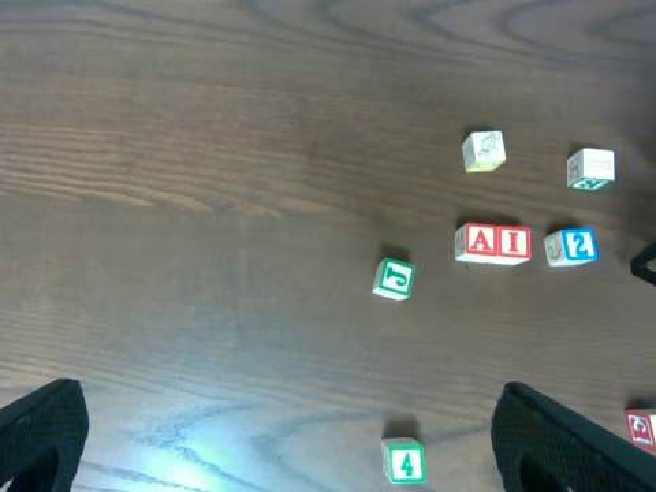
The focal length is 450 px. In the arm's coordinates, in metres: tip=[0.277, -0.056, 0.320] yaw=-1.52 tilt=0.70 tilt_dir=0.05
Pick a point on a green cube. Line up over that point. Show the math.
Green cube: at (397, 272)
Where the gripper would land: (283, 367)
Offset right in the image ~ 0.102 m
Offset up in the image ~ 0.085 m
Image right, in the arm's axes = (cos(yaw), sin(yaw)) = (cos(-1.52), sin(-1.52)) = (0.051, -0.999)
Image up, in the arm's axes = (-sin(yaw), cos(yaw)) = (0.999, 0.051)
Move = offset right * image right + offset up * image up = 0.102 * (0.051, -0.999) + 0.085 * (0.999, 0.051) = (0.090, -0.098) m
Goal = tip + move = (0.277, -0.056) + (0.090, -0.098) = (0.367, -0.154) m
Distance to move = sqrt(0.090**2 + (-0.098)**2) = 0.133 m
Already lined up (within 0.02 m)? 0.133 >= 0.02, so no
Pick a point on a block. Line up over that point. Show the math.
Block: at (402, 450)
Where the gripper would land: (283, 367)
Offset right in the image ~ 0.101 m
Offset up in the image ~ -0.066 m
Image right, in the arm's axes = (cos(yaw), sin(yaw)) = (cos(-1.52), sin(-1.52)) = (0.051, -0.999)
Image up, in the arm's axes = (-sin(yaw), cos(yaw)) = (0.999, 0.051)
Move = offset right * image right + offset up * image up = 0.101 * (0.051, -0.999) + (-0.066) * (0.999, 0.051) = (-0.061, -0.104) m
Goal = tip + move = (0.277, -0.056) + (-0.061, -0.104) = (0.216, -0.160) m
Distance to move = sqrt((-0.061)**2 + (-0.104)**2) = 0.121 m
Already lined up (within 0.02 m)? 0.121 >= 0.02, so no
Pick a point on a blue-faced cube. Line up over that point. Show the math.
Blue-faced cube: at (570, 245)
Where the gripper would land: (283, 367)
Offset right in the image ~ 0.263 m
Offset up in the image ~ 0.111 m
Image right, in the arm's axes = (cos(yaw), sin(yaw)) = (cos(-1.52), sin(-1.52)) = (0.051, -0.999)
Image up, in the arm's axes = (-sin(yaw), cos(yaw)) = (0.999, 0.051)
Move = offset right * image right + offset up * image up = 0.263 * (0.051, -0.999) + 0.111 * (0.999, 0.051) = (0.124, -0.257) m
Goal = tip + move = (0.277, -0.056) + (0.124, -0.257) = (0.401, -0.313) m
Distance to move = sqrt(0.124**2 + (-0.257)**2) = 0.285 m
Already lined up (within 0.02 m)? 0.285 >= 0.02, so no
